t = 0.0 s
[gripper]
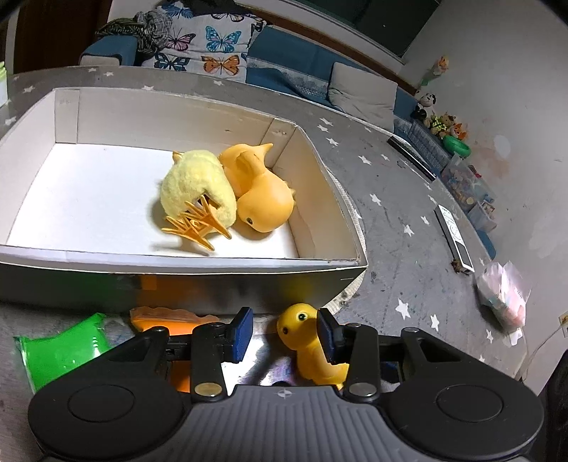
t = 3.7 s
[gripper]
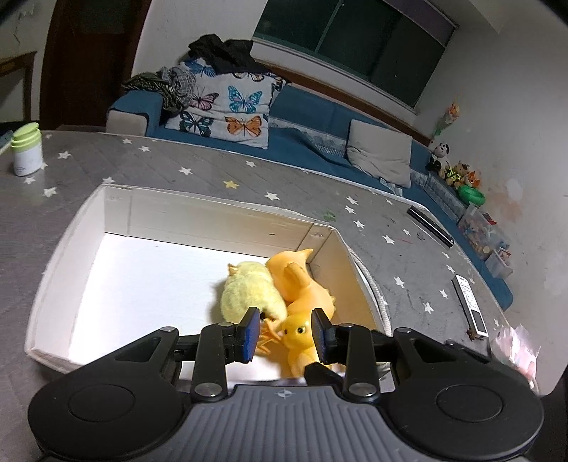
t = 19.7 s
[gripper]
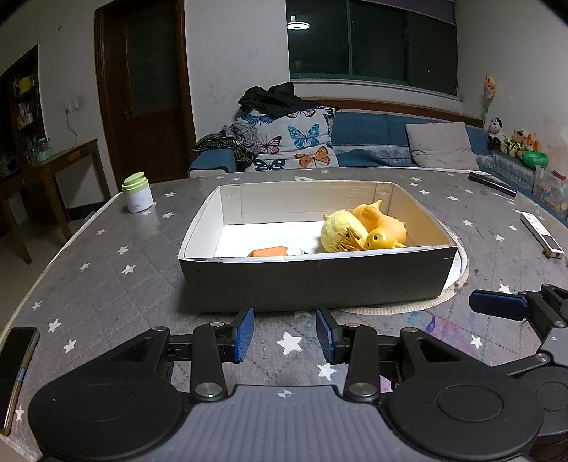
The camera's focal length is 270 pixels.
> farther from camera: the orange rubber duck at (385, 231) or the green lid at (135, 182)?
the green lid
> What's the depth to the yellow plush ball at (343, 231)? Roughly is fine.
30 centimeters
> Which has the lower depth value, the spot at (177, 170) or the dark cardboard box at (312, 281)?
the dark cardboard box at (312, 281)
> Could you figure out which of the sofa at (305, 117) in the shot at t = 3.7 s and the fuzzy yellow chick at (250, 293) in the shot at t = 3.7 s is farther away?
the sofa
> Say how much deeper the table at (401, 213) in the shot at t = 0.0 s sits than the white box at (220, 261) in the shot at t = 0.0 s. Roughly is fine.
27 centimeters
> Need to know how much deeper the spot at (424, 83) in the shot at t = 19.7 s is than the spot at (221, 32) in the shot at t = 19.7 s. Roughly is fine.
75 centimeters
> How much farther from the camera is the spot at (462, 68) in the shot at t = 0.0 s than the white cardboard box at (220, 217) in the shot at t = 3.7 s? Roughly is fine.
132 centimeters
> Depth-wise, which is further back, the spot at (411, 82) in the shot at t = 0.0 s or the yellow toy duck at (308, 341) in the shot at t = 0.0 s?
the spot at (411, 82) in the shot at t = 0.0 s
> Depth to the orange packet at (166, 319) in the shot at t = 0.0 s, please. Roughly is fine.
14 centimeters
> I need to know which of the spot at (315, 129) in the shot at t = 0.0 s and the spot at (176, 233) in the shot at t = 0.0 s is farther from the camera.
the spot at (315, 129) in the shot at t = 0.0 s
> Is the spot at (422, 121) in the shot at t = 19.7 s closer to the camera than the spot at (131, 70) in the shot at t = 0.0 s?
nope
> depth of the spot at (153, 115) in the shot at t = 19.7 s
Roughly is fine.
191 centimeters
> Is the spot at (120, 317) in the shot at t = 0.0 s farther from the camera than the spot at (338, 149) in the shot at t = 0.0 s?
nope
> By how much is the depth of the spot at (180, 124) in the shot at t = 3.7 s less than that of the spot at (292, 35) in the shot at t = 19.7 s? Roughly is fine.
70 centimeters
